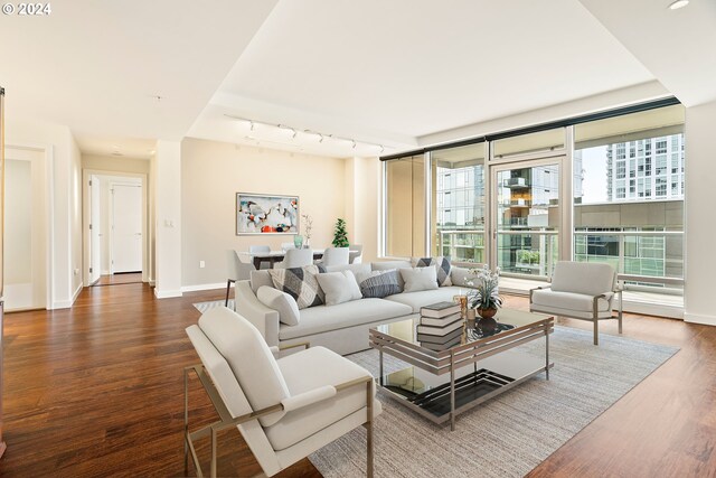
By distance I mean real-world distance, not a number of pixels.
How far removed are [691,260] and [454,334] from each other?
3.91 metres

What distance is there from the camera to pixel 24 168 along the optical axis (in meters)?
5.29

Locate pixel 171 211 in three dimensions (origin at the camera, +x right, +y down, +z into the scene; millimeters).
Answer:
(-3088, -464, 6207)

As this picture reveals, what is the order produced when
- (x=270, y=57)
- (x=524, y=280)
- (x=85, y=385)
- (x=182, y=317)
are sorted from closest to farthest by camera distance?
1. (x=85, y=385)
2. (x=270, y=57)
3. (x=182, y=317)
4. (x=524, y=280)

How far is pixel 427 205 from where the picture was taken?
768 cm

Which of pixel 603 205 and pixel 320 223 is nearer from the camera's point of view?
pixel 603 205

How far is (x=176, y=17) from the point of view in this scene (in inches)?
101

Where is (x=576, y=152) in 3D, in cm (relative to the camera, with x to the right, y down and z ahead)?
(324, -127, 554)

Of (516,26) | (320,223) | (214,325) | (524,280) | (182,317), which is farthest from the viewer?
(320,223)

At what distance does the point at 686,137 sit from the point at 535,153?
1833mm

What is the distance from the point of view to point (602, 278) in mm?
4051

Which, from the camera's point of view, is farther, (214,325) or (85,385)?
(85,385)

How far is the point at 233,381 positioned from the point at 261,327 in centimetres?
153

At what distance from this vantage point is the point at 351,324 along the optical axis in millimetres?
3338

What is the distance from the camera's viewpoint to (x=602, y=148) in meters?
5.30

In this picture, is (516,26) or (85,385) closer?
(85,385)

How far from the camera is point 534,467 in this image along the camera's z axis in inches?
71.2

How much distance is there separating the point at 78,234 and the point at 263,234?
325 cm

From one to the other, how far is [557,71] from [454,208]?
3.34 meters

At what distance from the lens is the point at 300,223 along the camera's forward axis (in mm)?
8305

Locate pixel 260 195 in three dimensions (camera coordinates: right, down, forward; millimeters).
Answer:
(-2027, -903, 7750)

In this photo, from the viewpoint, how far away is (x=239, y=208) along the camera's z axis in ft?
24.6

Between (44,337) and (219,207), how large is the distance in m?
3.76
